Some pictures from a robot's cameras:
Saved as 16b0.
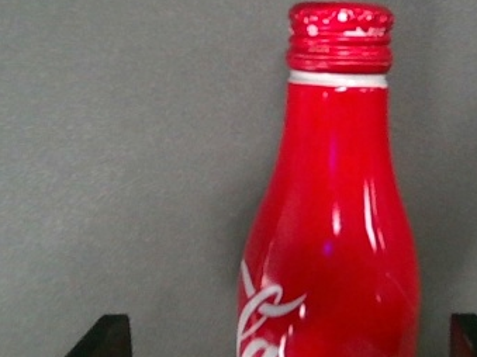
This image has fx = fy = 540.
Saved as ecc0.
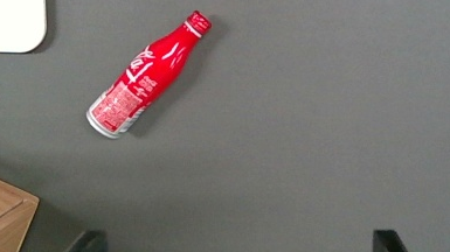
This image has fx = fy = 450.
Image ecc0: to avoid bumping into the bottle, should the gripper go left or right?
right

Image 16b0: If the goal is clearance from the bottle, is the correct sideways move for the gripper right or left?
left

